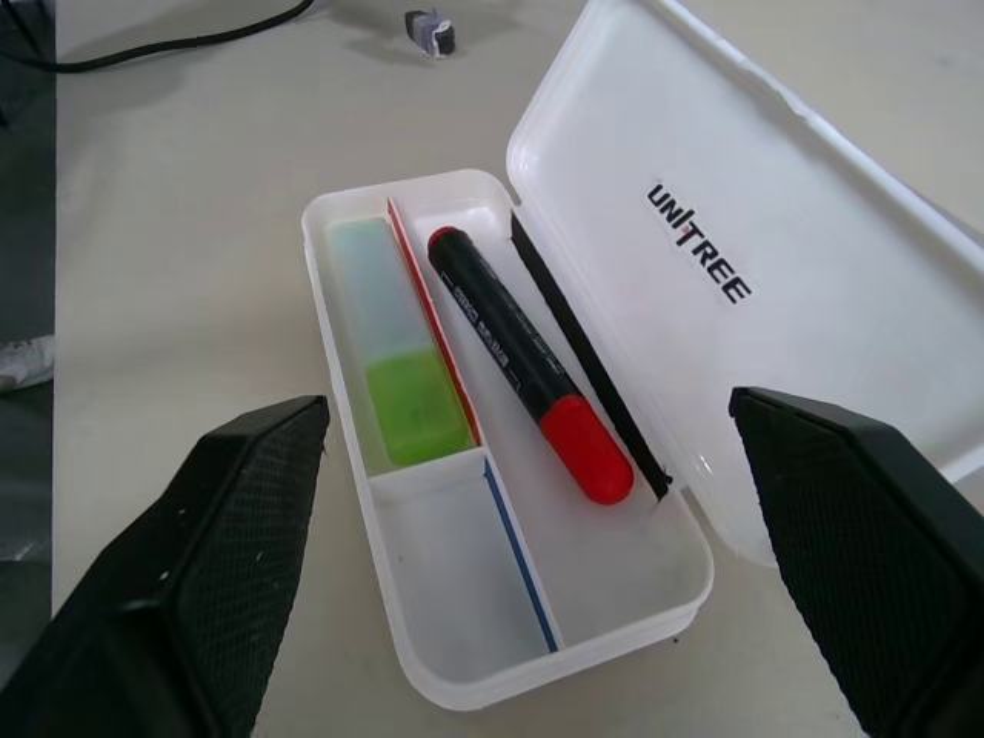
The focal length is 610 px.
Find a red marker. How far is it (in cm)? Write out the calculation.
Pixel: (523, 360)
Endpoints: (508, 380), (551, 351)
Size in the image = sqrt((551 - 508)**2 + (380 - 351)**2) = 52 px
Physical size ~ 1.8 cm
Depth = focal length * physical size / size in the image = 610 * 1.8 / 52 = 21.1 cm
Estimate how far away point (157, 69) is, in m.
0.347
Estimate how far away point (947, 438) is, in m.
0.128
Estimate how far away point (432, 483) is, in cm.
18.6
